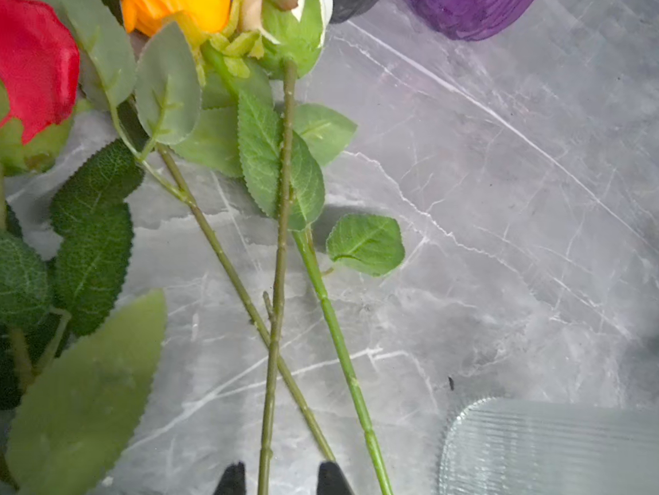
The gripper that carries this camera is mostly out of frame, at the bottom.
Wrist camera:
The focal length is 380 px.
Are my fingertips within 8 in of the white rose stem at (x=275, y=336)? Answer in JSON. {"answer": true}
